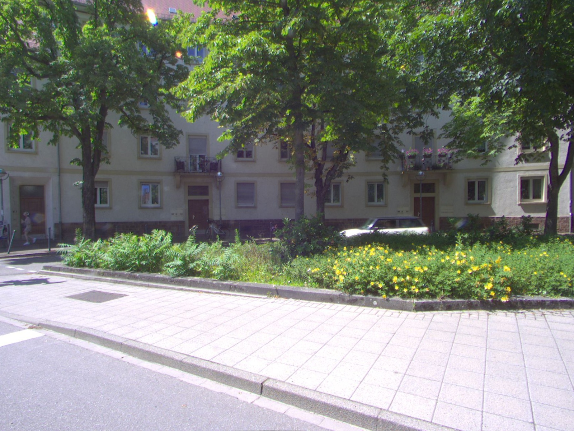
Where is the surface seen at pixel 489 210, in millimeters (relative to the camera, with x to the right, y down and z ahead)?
(13002, -313, 23431)

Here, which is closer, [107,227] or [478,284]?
[478,284]

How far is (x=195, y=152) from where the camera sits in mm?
23210

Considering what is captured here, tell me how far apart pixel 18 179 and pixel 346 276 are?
21.2 metres

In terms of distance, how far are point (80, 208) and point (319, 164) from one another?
14.4 m

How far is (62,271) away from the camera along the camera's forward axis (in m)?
9.31

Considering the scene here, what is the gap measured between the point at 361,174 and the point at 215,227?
10.7m

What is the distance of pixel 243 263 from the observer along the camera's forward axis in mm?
7565

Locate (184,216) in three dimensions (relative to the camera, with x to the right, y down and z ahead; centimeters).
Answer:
(-677, 3, 2281)

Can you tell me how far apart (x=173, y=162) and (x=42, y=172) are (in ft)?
24.0

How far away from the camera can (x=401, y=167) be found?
2443 centimetres

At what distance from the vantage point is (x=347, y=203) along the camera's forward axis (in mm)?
24614

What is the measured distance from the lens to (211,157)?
2333 cm

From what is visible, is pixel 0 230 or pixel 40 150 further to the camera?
pixel 40 150

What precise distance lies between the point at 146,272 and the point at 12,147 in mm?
16883

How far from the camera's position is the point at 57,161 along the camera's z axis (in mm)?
19823

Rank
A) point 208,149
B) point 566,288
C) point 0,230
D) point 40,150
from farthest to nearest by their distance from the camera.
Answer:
point 208,149 → point 40,150 → point 0,230 → point 566,288

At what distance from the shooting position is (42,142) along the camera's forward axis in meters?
19.5

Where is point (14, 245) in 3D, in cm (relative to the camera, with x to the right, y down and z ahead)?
(-1360, 144, 1683)

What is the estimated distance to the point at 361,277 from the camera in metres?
5.39

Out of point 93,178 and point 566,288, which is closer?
point 566,288

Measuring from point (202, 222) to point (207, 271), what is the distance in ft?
52.7

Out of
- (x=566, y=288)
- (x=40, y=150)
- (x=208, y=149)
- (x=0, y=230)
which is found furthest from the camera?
(x=208, y=149)
